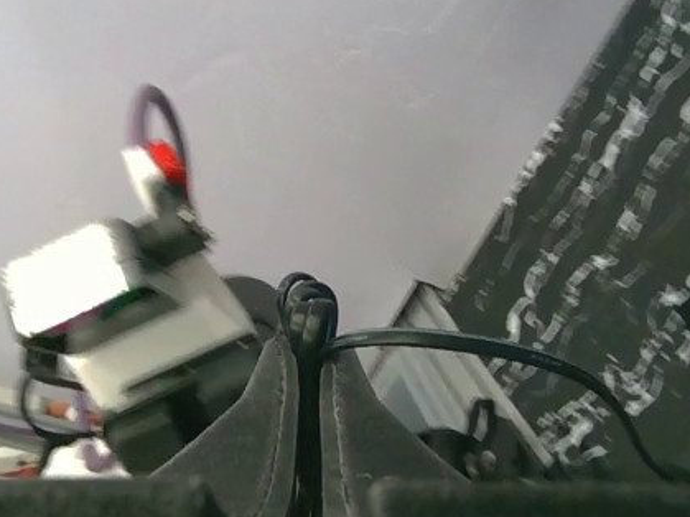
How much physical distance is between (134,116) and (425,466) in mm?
618

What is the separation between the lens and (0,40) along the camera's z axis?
59.3 centimetres

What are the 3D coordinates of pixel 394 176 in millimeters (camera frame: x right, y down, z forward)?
(50, -84, 741)

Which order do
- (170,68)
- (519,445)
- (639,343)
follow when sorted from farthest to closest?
(170,68) → (519,445) → (639,343)

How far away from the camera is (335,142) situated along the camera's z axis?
0.708 meters

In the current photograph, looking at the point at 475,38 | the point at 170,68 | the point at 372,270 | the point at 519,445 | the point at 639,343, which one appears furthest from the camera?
the point at 372,270

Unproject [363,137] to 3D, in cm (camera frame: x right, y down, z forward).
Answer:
(1.7, -12.0, 71.2)

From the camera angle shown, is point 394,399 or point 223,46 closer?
point 223,46

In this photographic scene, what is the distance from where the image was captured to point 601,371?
55.7 cm

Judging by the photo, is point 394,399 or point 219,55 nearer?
point 219,55

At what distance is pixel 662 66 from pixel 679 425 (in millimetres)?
307

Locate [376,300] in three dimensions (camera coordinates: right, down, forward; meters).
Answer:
(0.035, 0.048, 0.813)

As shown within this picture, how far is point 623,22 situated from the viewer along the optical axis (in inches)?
26.49

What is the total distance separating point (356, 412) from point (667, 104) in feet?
1.887

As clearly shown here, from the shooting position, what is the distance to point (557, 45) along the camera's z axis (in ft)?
2.327

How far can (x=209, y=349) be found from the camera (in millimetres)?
236

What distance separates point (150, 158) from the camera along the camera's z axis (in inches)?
8.86

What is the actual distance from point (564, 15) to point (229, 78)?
0.328m

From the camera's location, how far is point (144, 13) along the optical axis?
611mm

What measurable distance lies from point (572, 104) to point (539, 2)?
102mm

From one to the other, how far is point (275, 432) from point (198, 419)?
0.145 metres

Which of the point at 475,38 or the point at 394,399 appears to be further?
the point at 394,399

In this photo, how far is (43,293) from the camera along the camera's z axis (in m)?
0.205
